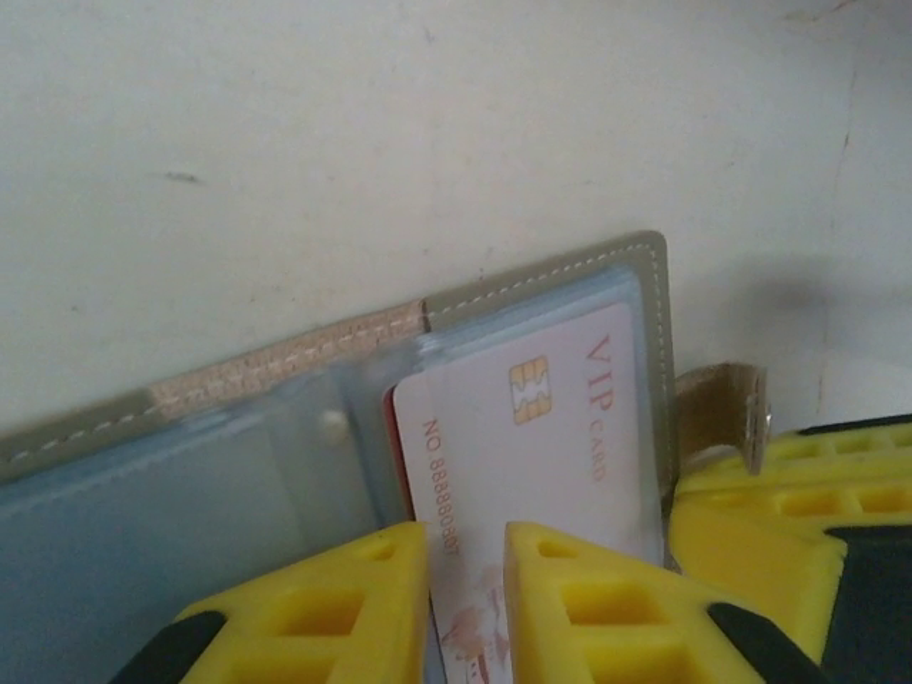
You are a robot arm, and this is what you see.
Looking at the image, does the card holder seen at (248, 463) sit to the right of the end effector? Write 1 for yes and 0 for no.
0
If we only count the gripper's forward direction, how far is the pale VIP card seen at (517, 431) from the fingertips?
1.8 centimetres forward.
